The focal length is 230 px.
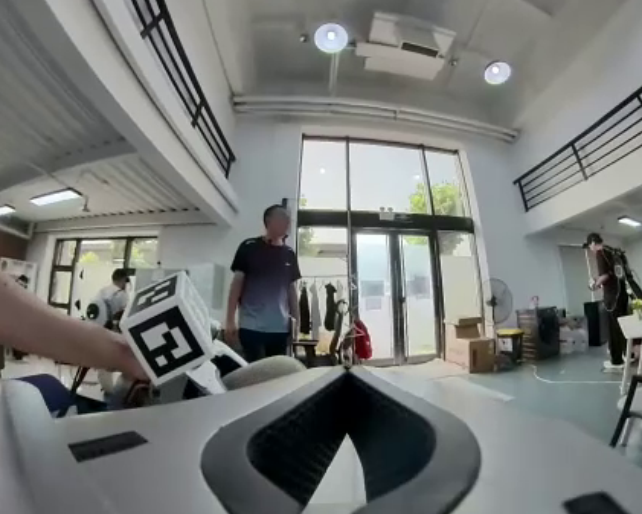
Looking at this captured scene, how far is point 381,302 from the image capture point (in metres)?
3.550

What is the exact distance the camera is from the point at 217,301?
3.084 m

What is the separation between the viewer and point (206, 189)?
2.627 metres

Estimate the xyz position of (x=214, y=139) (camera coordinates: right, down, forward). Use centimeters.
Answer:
(-154.3, -165.0, 297.8)

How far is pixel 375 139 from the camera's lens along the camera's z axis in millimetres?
4101

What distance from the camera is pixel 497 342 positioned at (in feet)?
9.107

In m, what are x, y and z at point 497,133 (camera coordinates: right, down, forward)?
(3.611, -2.615, 3.632)

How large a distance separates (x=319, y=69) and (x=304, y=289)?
4064mm

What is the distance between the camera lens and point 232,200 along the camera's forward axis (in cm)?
323.3

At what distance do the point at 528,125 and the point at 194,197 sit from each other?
5.917m

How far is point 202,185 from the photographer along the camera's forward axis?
8.237 ft

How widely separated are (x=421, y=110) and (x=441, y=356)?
4.369 metres

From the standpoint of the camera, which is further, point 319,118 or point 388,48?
point 319,118

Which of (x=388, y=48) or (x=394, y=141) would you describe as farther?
(x=394, y=141)

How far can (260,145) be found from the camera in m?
3.791

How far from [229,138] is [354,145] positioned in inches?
88.83

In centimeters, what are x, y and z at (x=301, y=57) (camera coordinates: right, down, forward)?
(-45.9, -365.7, 348.1)

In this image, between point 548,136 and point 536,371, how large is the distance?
402.3 cm

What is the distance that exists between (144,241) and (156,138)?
2626mm

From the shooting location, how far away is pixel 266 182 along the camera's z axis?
11.957 feet
